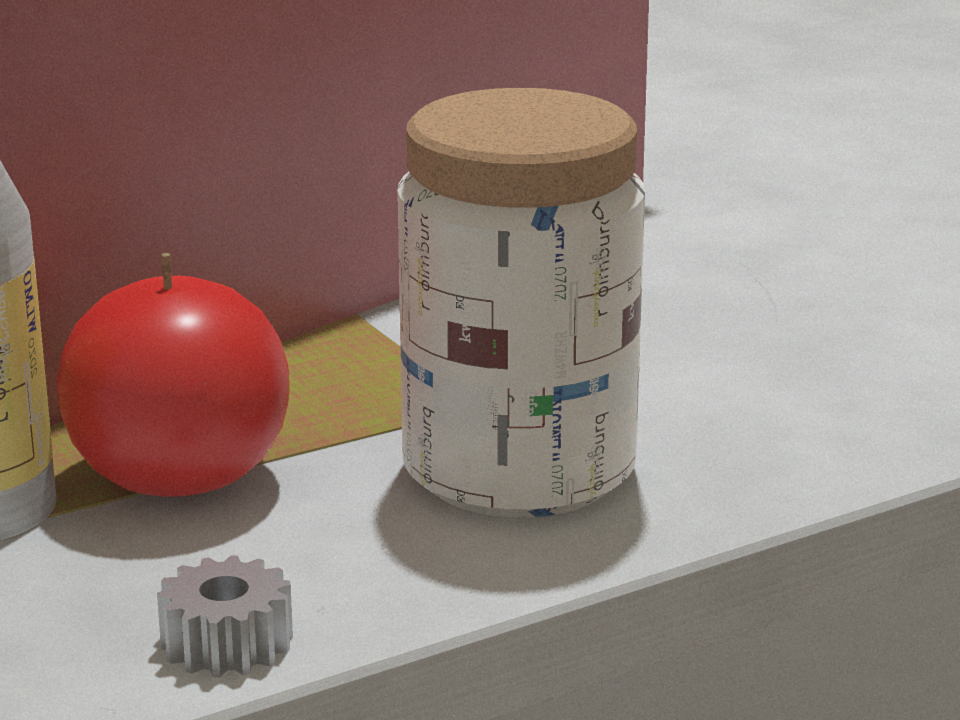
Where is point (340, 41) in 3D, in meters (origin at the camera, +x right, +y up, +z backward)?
(-0.046, 0.105, -0.699)

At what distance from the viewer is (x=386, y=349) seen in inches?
28.11

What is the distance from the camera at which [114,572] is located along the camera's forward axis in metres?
0.580

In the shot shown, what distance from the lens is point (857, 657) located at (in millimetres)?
2043

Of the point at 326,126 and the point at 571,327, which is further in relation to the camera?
the point at 326,126

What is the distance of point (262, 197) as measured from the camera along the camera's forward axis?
0.695 meters

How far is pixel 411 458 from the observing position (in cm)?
61.6

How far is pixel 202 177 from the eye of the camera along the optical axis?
67.4 centimetres

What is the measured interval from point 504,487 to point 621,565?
0.041 meters

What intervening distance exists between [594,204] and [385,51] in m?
0.166

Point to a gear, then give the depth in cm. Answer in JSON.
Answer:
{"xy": [225, 615], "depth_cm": 52.9}

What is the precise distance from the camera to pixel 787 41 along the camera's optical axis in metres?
1.061

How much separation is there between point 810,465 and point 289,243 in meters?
0.192

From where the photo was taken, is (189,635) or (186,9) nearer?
(189,635)

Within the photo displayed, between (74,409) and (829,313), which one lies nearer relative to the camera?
(74,409)

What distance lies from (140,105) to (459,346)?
0.139 m

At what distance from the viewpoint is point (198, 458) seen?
59.0 centimetres

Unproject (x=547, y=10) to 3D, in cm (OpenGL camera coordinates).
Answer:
(2.4, 12.6, -76.5)
